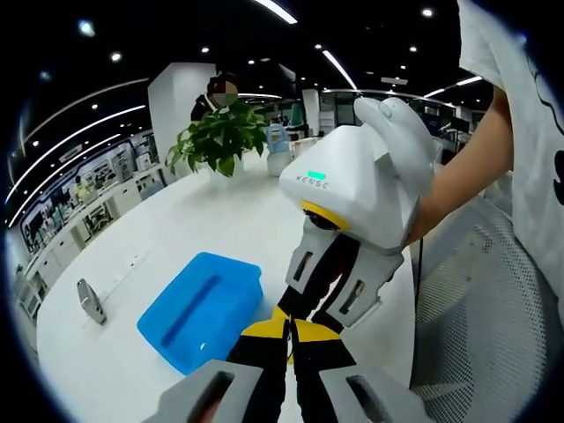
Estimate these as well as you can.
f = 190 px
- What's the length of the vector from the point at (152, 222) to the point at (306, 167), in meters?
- Around 0.670 m.
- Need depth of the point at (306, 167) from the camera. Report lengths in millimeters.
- Around 83 mm.
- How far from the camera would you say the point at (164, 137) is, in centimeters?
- Around 232.9 cm.
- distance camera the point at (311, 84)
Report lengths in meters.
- Around 4.373 m.
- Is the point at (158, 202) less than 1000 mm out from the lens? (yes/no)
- Yes.
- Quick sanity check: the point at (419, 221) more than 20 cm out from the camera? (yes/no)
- No.
